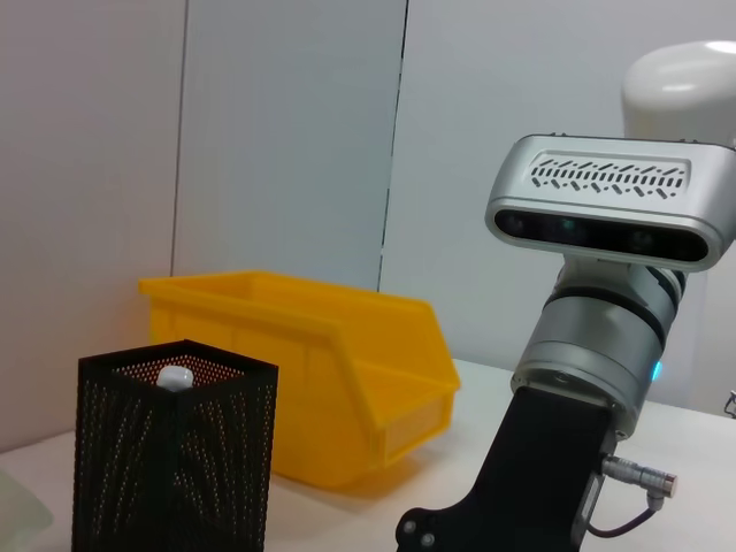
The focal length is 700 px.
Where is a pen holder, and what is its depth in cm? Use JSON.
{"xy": [173, 466], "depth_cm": 32.1}
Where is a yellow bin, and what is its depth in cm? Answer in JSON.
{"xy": [374, 345], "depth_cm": 58.5}
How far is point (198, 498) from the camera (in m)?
0.338
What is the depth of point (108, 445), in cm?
34.0
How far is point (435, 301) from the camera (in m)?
0.949
